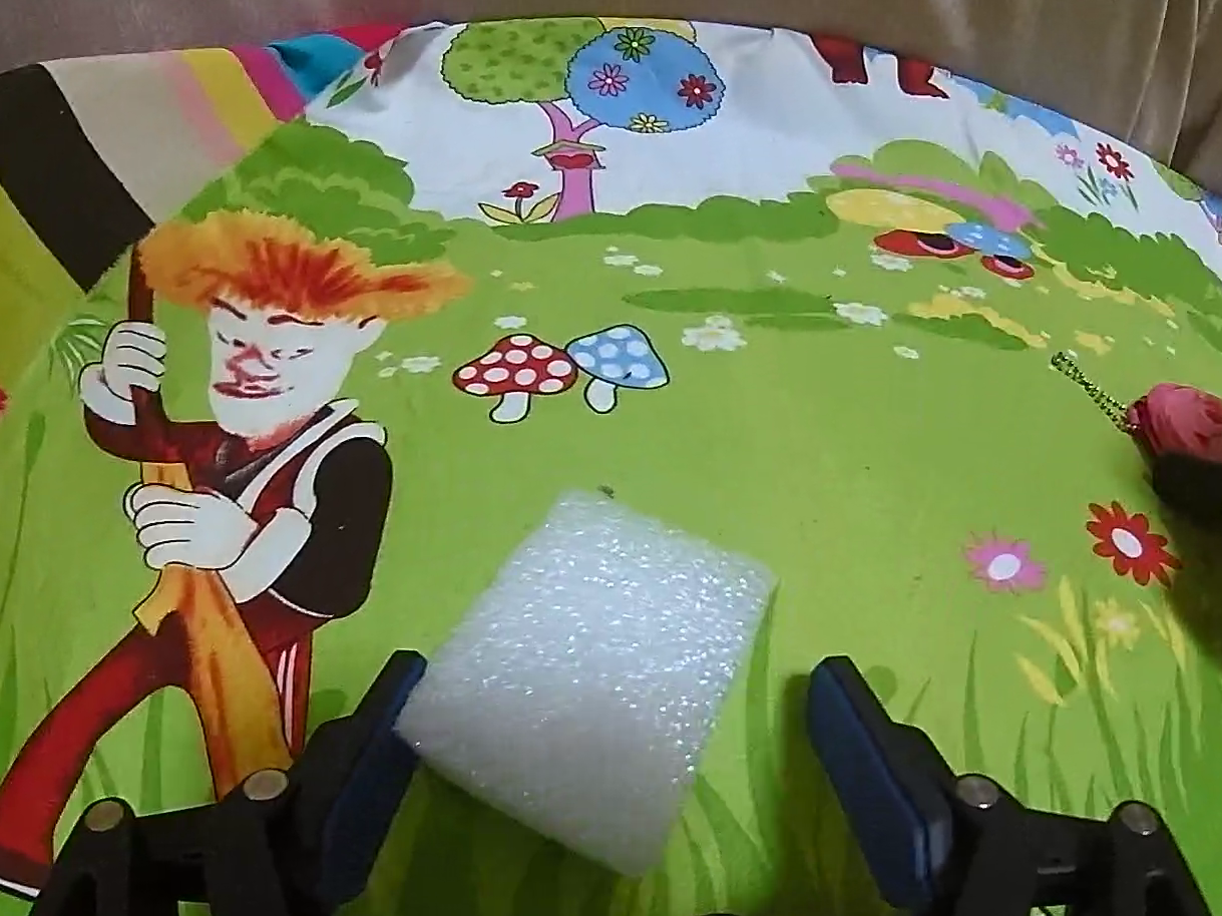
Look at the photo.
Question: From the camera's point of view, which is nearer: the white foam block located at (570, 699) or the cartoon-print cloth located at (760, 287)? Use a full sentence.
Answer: Between the white foam block located at (570, 699) and the cartoon-print cloth located at (760, 287), the one closer to the camera is the white foam block.

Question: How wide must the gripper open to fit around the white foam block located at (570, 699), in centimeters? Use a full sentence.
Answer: The white foam block located at (570, 699) has a width of 5.2 centimeters.

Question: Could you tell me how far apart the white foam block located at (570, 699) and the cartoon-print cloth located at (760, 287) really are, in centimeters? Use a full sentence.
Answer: A string stretched from the white foam block located at (570, 699) to the cartoon-print cloth located at (760, 287) would measure 17.4 centimeters.

